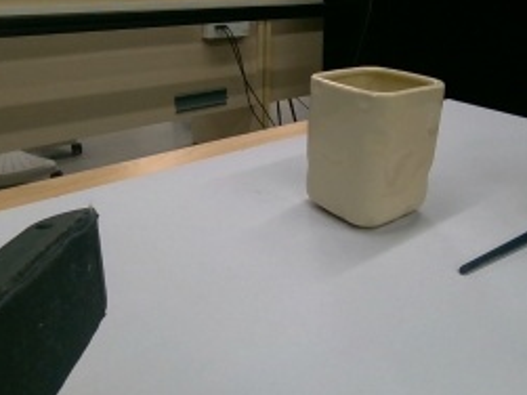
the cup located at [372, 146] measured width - 10 cm
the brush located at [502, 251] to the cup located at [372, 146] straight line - 12 cm
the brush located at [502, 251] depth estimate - 33 cm
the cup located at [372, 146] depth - 32 cm
